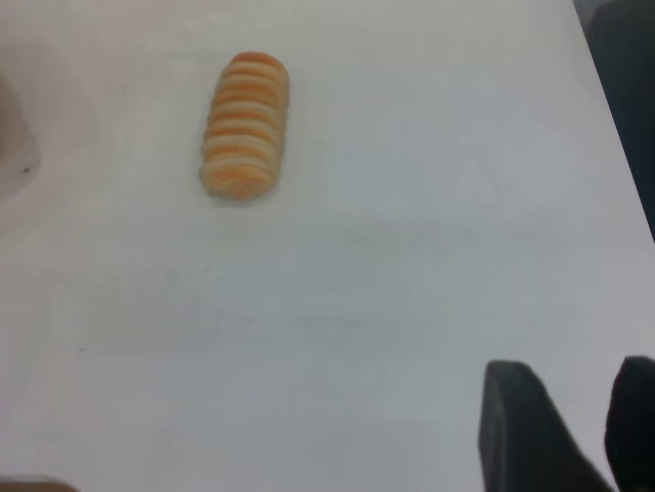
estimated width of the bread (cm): 6.3
